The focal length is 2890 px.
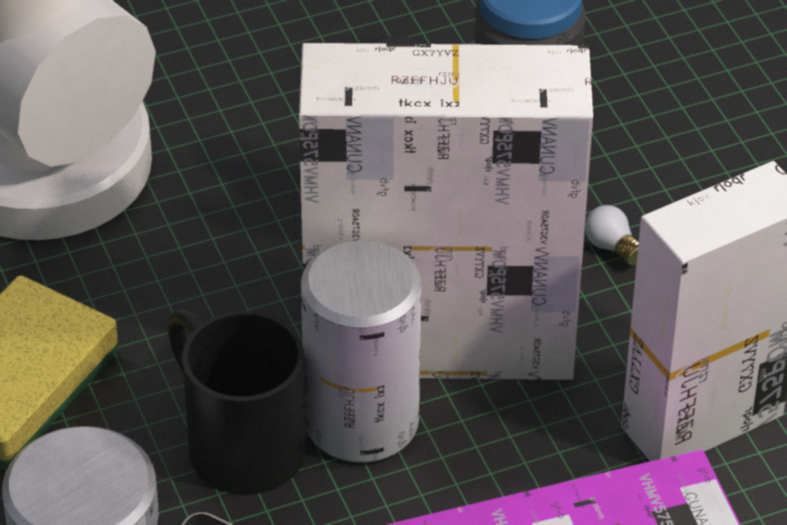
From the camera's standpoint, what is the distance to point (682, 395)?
1611 millimetres

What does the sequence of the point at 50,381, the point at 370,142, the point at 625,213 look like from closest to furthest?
1. the point at 370,142
2. the point at 50,381
3. the point at 625,213

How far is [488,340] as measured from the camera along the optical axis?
1675 mm

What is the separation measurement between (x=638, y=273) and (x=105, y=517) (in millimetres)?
320

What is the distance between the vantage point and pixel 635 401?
1.643 m

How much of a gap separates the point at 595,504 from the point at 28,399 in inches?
13.00

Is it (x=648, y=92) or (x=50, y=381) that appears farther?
(x=648, y=92)

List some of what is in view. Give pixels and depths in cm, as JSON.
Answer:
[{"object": "can", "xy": [361, 349], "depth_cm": 158.1}, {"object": "sponge", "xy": [45, 358], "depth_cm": 167.3}]

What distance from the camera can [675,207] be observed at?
5.097 feet

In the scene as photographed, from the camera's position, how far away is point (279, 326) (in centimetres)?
162.1

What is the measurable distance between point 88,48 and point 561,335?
0.325 m

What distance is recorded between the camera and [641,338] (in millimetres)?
1606

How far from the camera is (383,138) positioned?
5.113ft

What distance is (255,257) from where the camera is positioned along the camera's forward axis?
176.8 cm

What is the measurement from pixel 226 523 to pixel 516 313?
206 mm

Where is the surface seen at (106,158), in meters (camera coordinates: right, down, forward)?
(-0.177, -0.064, 1.777)

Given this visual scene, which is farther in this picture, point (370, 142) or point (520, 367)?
point (520, 367)

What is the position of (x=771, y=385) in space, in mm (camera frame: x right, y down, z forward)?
(216, 70, 1652)
